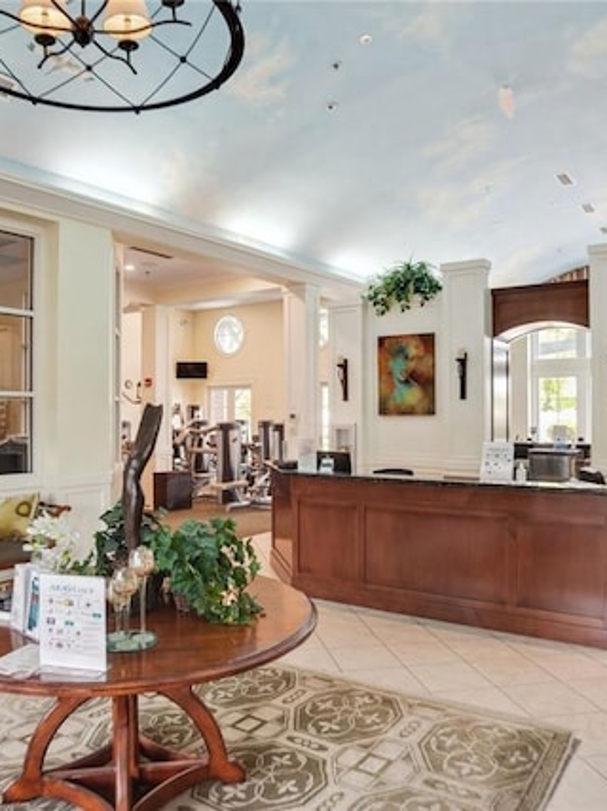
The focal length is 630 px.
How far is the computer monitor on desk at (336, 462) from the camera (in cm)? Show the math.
Edges: (316, 463), (352, 463)
Real size ≈ 28.9 cm
Size in the image = 352 − 316 = 36 px
Distance from the camera = focal length × real size ÷ size in the image = 630 × 28.9 ÷ 36 = 505.8 cm
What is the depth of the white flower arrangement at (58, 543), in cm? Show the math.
Edges: (24, 550), (90, 550)
Real size ≈ 23.0 cm
Size in the image = 90 − 24 = 66 px
Distance from the camera = focal length × real size ÷ size in the image = 630 × 23.0 ÷ 66 = 219.5 cm
